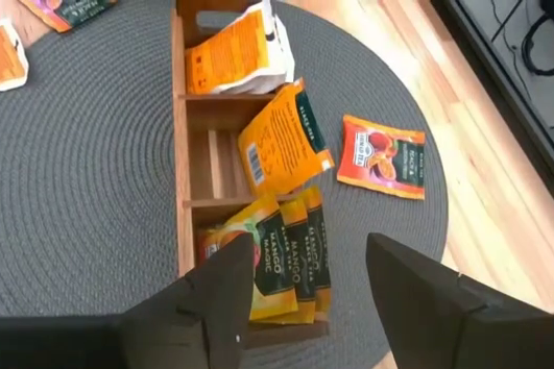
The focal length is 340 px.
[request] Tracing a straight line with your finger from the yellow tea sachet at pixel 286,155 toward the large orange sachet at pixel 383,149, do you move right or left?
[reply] right
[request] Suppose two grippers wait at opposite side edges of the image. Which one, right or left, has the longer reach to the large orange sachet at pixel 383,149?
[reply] left
